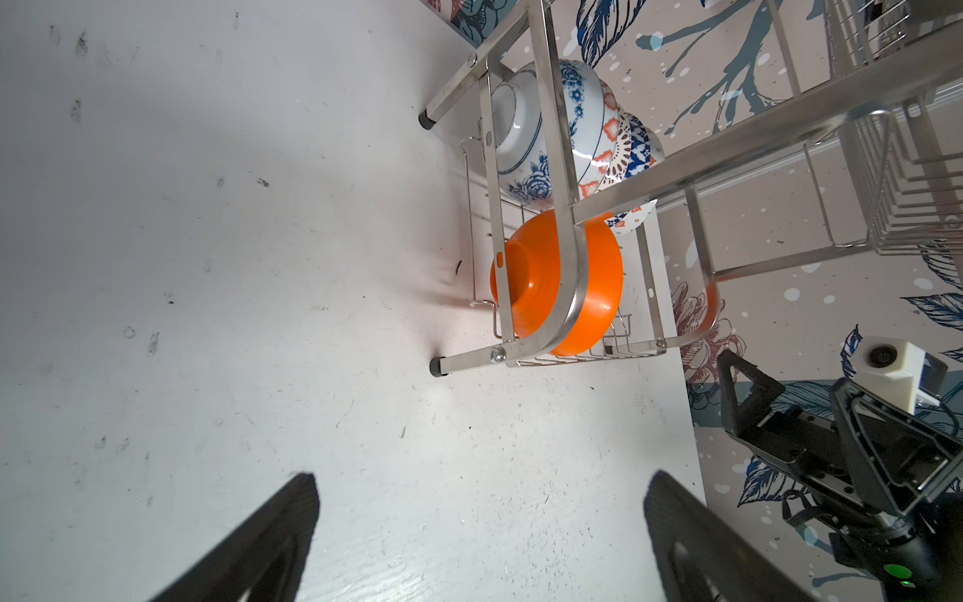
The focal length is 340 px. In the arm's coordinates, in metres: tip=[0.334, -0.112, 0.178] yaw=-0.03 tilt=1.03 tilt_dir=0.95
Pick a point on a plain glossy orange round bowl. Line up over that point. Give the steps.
Plain glossy orange round bowl: pixel (533, 243)
Where the gripper would land: (291, 452)
Gap right in the image ~ 0.107 m
Gap up in the image ~ 0.128 m
Image right, in the arm's axes = (cos(yaw), sin(yaw)) = (cos(-0.03), sin(-0.03)) = (1.000, -0.030)
Image up, in the arm's axes = (-sin(yaw), cos(yaw)) = (0.030, 1.000)
Move = gap right * image right + gap up * image up = 0.107 * (1.000, -0.030) + 0.128 * (0.030, 1.000) = (0.111, 0.125) m
Target = tip + move = (0.334, -0.112) + (0.111, 0.125) = (0.445, 0.013) m
Distance to move = sqrt(0.111**2 + 0.125**2) = 0.167 m
Lined up already (within 0.02 m)? 0.167 >= 0.02, so no
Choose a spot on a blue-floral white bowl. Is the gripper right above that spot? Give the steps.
Blue-floral white bowl: pixel (590, 99)
Where the gripper would land: (291, 452)
Gap right in the image ~ 0.122 m
Gap up in the image ~ 0.227 m
Image right, in the arm's axes = (cos(yaw), sin(yaw)) = (cos(-0.03), sin(-0.03)) = (1.000, -0.030)
Image up, in the arm's axes = (-sin(yaw), cos(yaw)) = (0.030, 1.000)
Move = gap right * image right + gap up * image up = 0.122 * (1.000, -0.030) + 0.227 * (0.030, 1.000) = (0.129, 0.223) m
Target = tip + move = (0.334, -0.112) + (0.129, 0.223) = (0.463, 0.111) m
Distance to move = sqrt(0.129**2 + 0.223**2) = 0.258 m
Lined up (within 0.02 m)? 0.258 >= 0.02, so no
